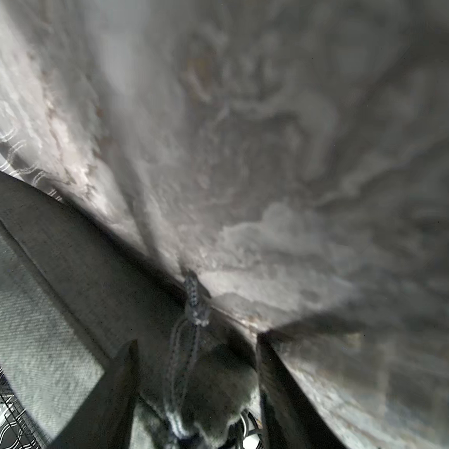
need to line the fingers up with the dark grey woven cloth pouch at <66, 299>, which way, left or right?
left
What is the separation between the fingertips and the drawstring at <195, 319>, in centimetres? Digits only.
1.3
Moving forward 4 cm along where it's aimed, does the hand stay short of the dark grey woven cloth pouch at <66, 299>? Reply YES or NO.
NO
